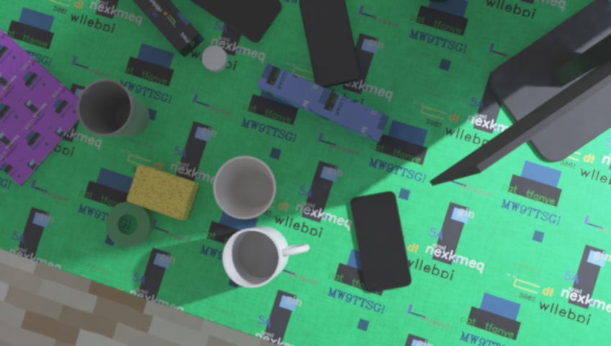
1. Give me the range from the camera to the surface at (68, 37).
approximately 104 cm
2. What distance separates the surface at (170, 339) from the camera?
approximately 183 cm
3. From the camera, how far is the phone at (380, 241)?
approximately 98 cm
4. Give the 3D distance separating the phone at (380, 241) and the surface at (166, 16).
approximately 47 cm
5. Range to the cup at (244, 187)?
approximately 100 cm
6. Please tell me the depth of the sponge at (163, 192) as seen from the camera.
approximately 98 cm
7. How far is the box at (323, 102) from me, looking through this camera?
approximately 96 cm
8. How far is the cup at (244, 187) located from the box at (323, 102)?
approximately 18 cm
